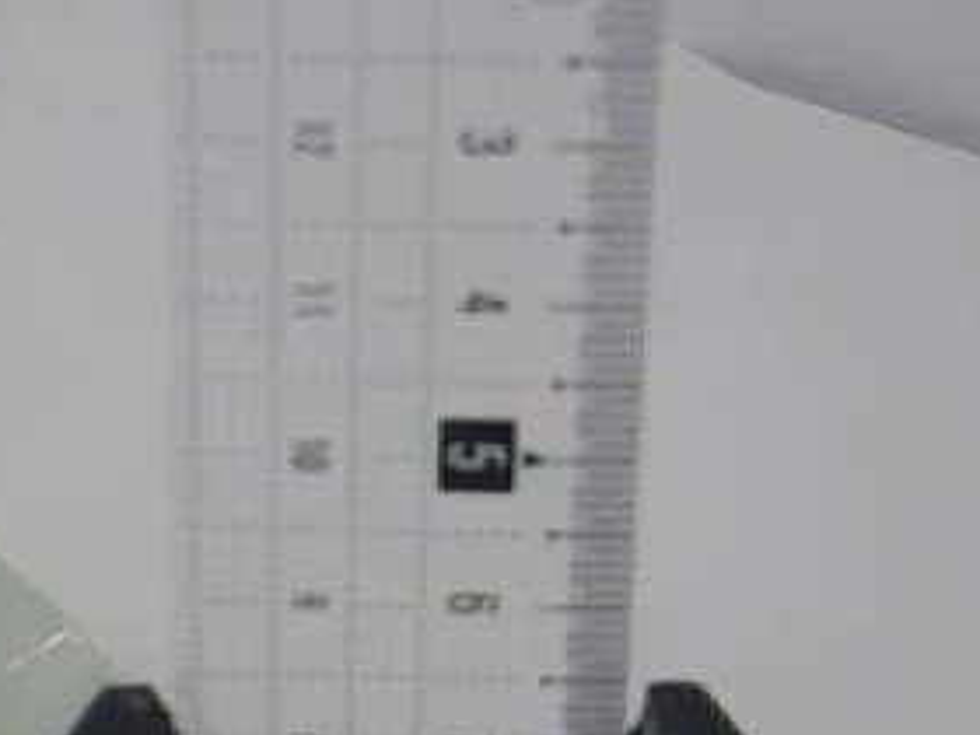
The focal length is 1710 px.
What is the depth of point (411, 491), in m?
0.108
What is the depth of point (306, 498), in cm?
10.8
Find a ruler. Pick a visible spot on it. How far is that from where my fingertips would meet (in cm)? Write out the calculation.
Where the fingertips would meet: pixel (389, 734), depth: about 12.1 cm
Ruler: pixel (435, 306), depth: about 10.5 cm
Forward = object depth - fingertip depth = 10.5 - 12.1 = -1.6 cm
Right of the fingertips: about 0.3 cm
Down from the fingertips: about -3.0 cm
Total distance = sqrt(forward^2 + right^2 + down^2) = sqrt((-1.6)^2 + 0.3^2 + (-3.0)^2) = 3.4 cm
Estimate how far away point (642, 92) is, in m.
0.102
